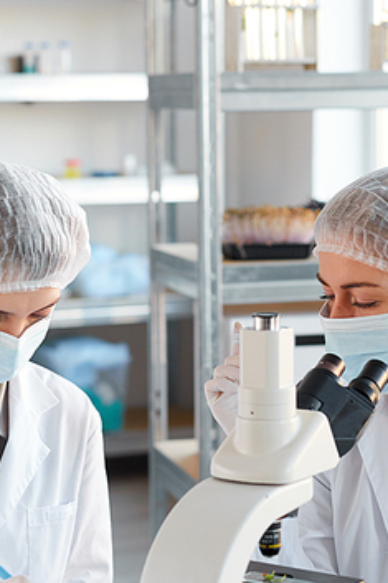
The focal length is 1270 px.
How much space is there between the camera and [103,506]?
1.79 m

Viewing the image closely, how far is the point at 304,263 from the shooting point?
306cm

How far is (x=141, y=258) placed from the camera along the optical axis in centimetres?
475

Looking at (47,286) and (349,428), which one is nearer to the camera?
(349,428)

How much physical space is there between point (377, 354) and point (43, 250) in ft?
1.49

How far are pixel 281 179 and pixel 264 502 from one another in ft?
12.5

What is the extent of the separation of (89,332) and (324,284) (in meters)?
3.56

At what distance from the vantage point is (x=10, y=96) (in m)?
4.37

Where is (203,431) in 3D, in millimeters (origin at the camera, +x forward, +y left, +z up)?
(3057, -24, -337)

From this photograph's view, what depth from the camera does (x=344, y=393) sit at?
48.1 inches

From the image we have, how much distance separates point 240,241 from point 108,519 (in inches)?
54.8

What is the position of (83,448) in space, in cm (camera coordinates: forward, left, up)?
(179, 16, -22)

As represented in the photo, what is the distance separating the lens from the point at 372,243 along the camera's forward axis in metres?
1.58

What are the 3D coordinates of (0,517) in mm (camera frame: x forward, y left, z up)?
(1667, 253, -297)

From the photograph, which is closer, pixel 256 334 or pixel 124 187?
pixel 256 334

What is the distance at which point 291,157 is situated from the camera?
472 centimetres

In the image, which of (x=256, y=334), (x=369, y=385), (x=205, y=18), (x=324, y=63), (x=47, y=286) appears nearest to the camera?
(x=256, y=334)

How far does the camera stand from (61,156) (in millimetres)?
4973

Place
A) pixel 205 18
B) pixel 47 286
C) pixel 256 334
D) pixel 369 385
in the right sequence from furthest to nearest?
1. pixel 205 18
2. pixel 47 286
3. pixel 369 385
4. pixel 256 334

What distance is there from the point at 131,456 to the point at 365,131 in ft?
5.56

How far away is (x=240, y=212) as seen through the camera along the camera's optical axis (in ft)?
10.2

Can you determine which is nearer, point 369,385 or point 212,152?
point 369,385

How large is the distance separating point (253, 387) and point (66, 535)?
0.74 metres
